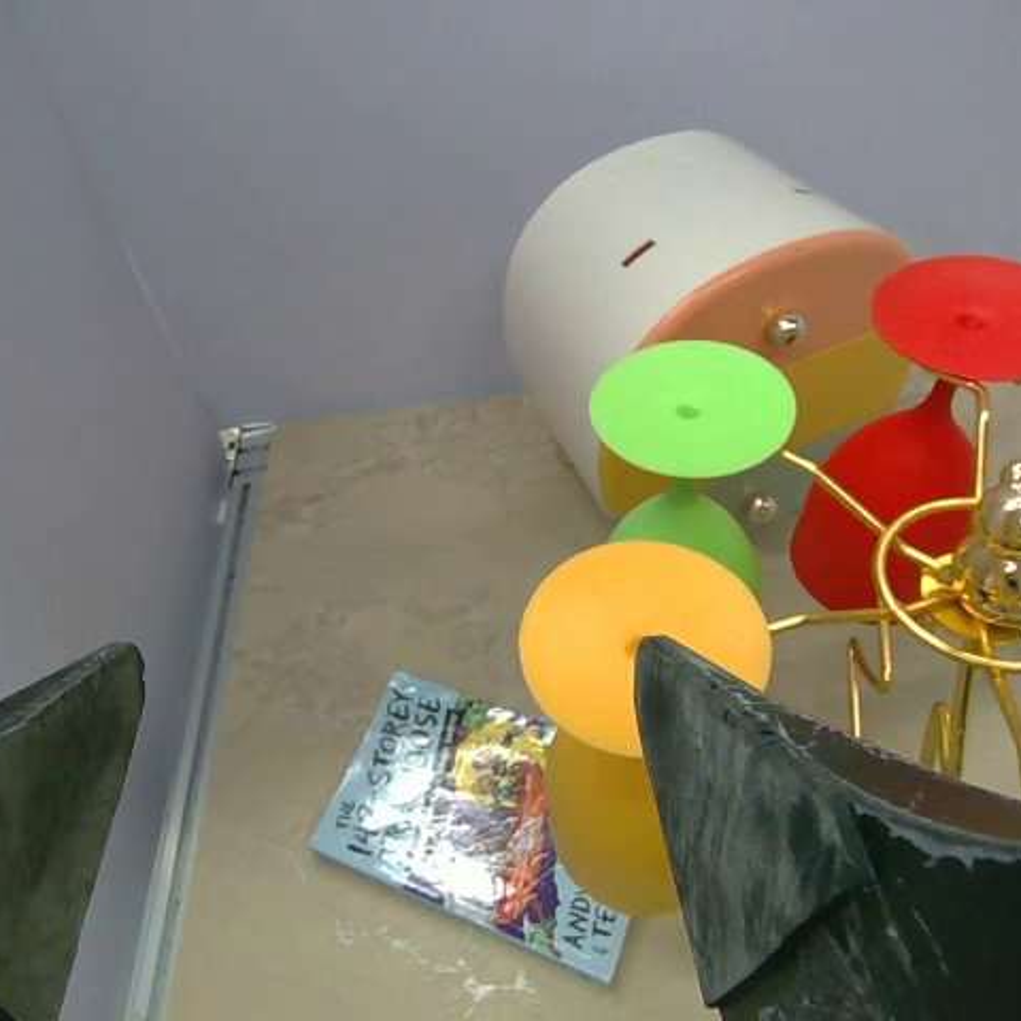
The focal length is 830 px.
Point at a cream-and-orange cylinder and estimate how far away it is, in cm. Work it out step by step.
Location: (673, 239)
Edges: (517, 371), (884, 230)
Span in pixels = sqrt((884 - 517)^2 + (371 - 230)^2) = 393 px
Real span ≈ 24.9 cm
Distance from the camera = focal length * real span / span in pixels = 830 * 24.9 / 393 = 52.6 cm
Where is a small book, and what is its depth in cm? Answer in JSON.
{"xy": [437, 807], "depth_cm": 52.6}
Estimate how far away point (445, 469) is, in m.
0.744
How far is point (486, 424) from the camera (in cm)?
77.1
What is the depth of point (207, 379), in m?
0.794
